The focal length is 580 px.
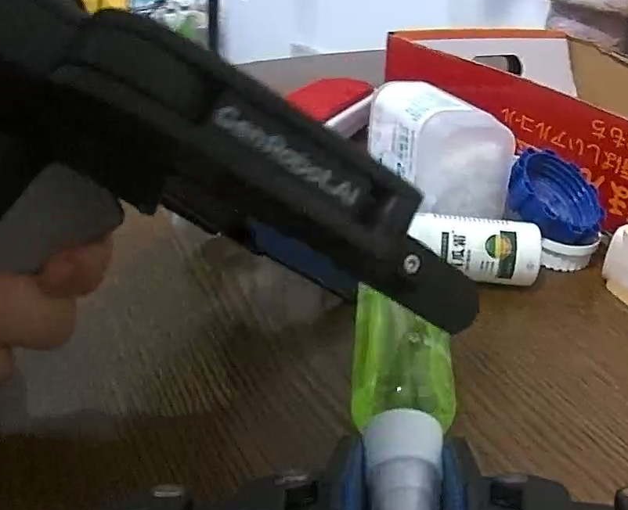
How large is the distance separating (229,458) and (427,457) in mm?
74

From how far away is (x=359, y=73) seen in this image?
1.893 ft

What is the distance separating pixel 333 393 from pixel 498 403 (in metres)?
0.06

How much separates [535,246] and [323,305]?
0.10 meters

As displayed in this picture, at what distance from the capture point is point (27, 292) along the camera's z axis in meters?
0.15

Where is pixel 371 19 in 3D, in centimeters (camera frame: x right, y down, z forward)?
(10.5, -49.2, 114.3)

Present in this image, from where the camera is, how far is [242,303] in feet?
0.81

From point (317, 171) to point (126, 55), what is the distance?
4.7 centimetres

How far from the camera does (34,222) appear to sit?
13.9 cm

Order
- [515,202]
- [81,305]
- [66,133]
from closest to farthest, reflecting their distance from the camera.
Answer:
[66,133] → [81,305] → [515,202]

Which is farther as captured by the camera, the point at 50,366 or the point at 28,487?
the point at 50,366

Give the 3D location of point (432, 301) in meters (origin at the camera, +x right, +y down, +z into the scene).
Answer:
(0.032, 0.013, 0.157)

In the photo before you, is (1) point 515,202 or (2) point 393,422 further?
(1) point 515,202

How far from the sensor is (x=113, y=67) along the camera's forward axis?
10.5 centimetres

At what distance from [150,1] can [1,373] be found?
2.18m

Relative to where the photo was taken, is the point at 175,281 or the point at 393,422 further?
the point at 175,281

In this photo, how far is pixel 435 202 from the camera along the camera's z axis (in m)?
0.27

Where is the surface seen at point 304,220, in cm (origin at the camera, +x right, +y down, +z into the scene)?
(-0.2, -0.7, 12.5)

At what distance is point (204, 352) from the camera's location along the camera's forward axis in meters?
0.22

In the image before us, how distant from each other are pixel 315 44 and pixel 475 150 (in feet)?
3.98

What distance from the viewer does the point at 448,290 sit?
6.21 inches

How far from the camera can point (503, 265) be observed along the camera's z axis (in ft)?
0.79

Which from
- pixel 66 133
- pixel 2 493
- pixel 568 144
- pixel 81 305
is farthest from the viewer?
pixel 568 144
